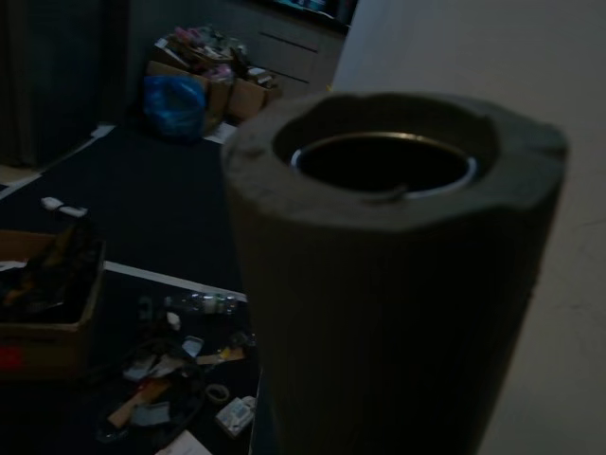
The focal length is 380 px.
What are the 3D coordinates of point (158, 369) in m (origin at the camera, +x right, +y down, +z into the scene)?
(-0.347, 0.353, 0.920)

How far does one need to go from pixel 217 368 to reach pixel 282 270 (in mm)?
1014

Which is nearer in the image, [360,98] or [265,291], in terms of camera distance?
[265,291]

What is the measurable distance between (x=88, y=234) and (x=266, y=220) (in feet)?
3.264

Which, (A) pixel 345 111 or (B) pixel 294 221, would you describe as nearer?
(B) pixel 294 221

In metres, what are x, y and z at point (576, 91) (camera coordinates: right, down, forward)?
(0.260, -0.124, 0.367)

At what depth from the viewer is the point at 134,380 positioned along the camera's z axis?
89.8 centimetres

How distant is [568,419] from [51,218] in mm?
1417

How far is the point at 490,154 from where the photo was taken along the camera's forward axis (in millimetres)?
86

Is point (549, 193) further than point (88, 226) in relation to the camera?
No

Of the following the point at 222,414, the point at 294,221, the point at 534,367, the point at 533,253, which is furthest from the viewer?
the point at 222,414

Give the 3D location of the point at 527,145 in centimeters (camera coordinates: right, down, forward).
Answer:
(5.0, -1.7, 8.6)

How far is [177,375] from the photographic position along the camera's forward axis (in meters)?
0.936

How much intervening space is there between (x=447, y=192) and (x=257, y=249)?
0.115 feet

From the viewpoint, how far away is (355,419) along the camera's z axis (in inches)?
3.16

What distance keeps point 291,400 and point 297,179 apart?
0.051m

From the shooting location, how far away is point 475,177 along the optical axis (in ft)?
0.250

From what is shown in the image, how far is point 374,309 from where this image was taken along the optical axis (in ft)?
0.216

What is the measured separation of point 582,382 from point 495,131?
298 mm

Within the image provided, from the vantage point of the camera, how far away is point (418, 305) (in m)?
0.065

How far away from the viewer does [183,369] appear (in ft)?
3.083

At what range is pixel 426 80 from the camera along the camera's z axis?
2.480ft

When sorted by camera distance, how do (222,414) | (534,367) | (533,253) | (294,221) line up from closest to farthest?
1. (294,221)
2. (533,253)
3. (534,367)
4. (222,414)
